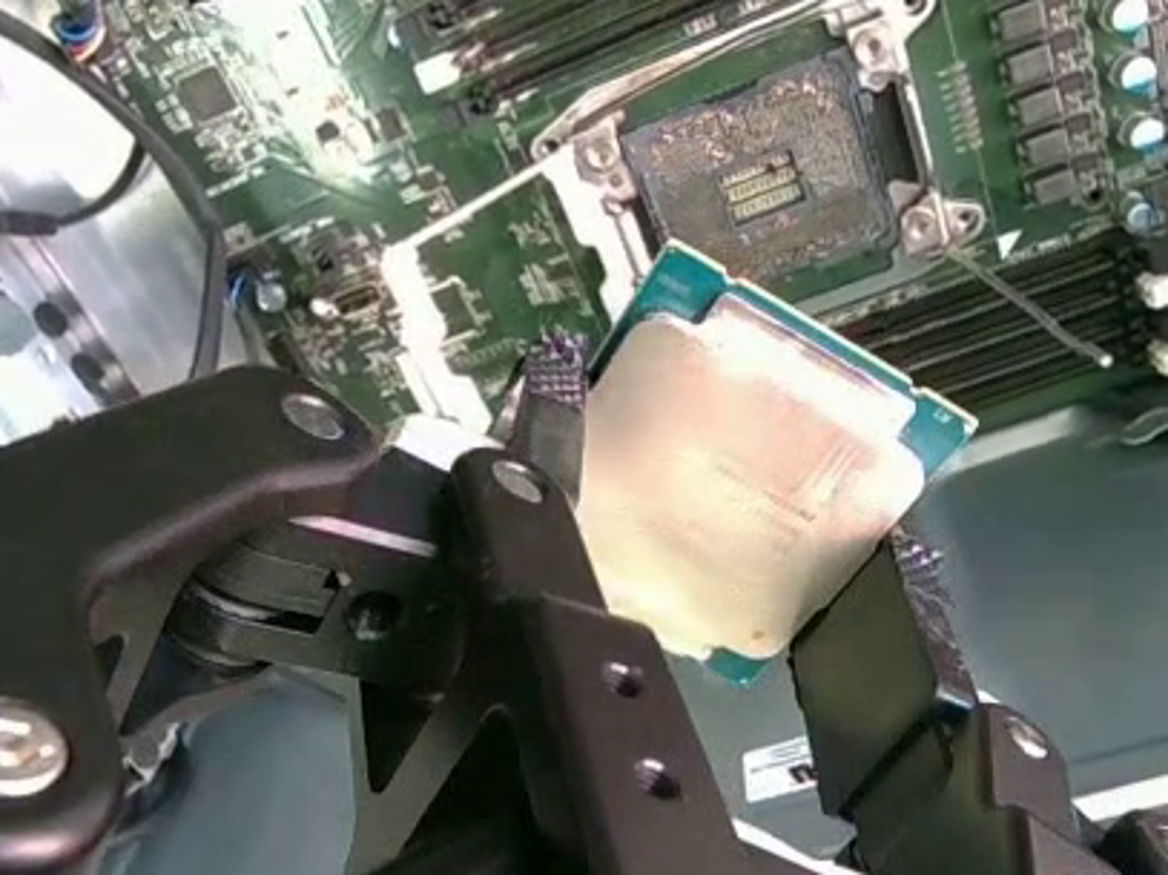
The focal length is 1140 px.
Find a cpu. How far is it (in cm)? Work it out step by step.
Location: (764, 471)
Opposite edges: (589, 390), (863, 558)
Span in the image = √((863 − 589)² + (558 − 390)²) = 321 px
Real span ≈ 4.2 cm
Depth = focal length × real span / span in the image = 1140 × 4.2 / 321 = 14.9 cm
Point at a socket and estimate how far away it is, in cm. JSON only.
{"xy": [784, 153], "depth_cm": 28.5}
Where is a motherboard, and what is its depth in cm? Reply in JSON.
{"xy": [581, 15], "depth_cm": 26.8}
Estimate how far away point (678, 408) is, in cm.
13.8
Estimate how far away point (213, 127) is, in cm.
28.7
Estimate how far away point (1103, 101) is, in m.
0.277
